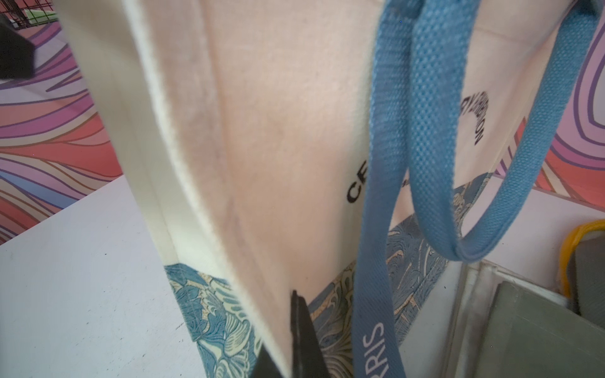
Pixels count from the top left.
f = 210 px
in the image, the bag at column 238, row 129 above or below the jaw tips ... above
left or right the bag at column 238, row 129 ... left
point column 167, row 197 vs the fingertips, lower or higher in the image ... higher
